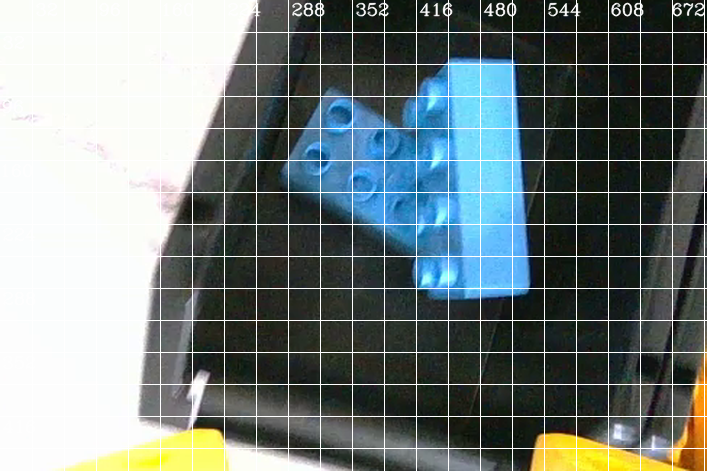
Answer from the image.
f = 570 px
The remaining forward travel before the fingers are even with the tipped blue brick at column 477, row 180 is 7.9 centimeters.
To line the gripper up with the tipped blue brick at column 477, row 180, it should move 2.5 centimeters to the right and 2.2 centimeters up.
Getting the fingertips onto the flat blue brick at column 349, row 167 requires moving 1.1 centimeters to the left, 1.6 centimeters up and 10.9 centimeters forward.
